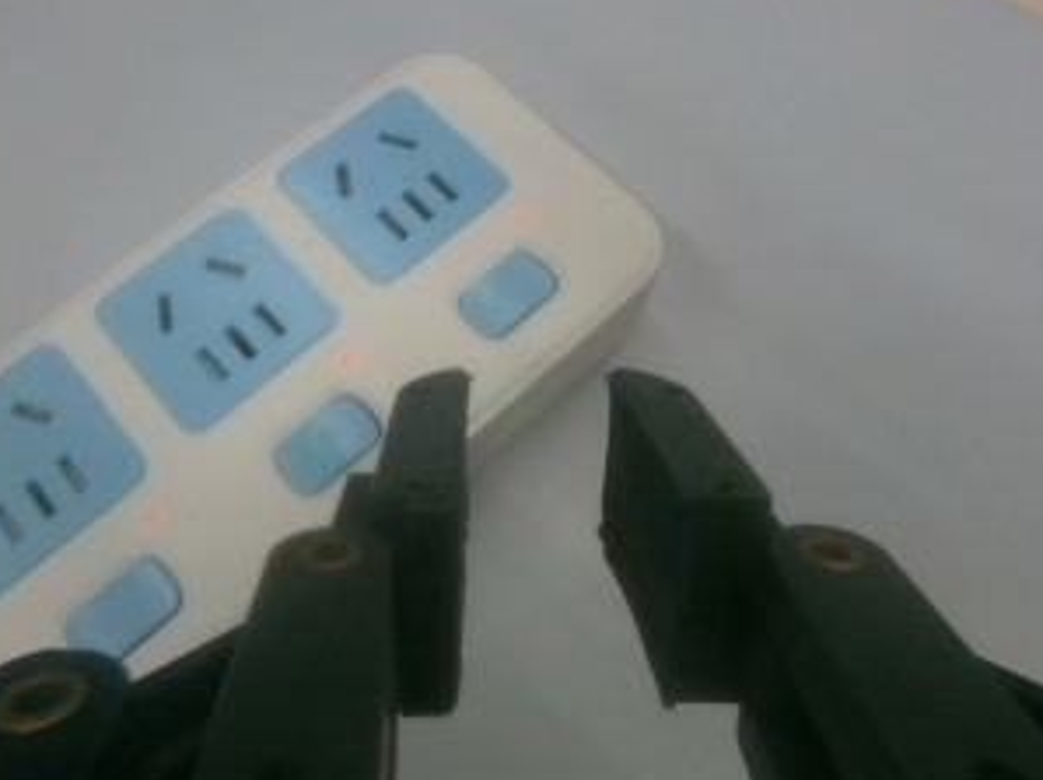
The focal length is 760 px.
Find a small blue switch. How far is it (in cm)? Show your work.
Pixel: (334, 435)
Opposite edges: (287, 478), (366, 409)
Size in pixels = √((366 − 287)² + (478 − 409)²) = 105 px
Actual size ≈ 1.8 cm
Depth = focal length × actual size ÷ size in pixels = 760 × 1.8 ÷ 105 = 13.0 cm
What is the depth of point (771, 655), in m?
0.07
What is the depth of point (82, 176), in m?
0.18
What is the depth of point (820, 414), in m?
0.16
